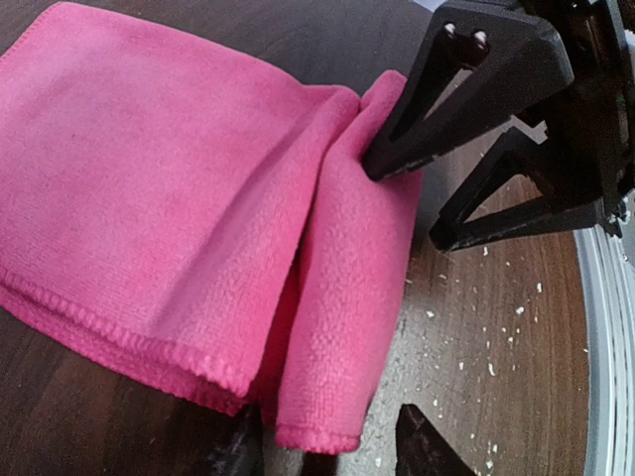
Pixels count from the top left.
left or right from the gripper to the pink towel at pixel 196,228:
left
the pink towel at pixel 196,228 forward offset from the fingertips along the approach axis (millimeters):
38
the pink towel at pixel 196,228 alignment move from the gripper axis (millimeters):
45 to the left, then 48 up
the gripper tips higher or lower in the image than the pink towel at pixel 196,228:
lower
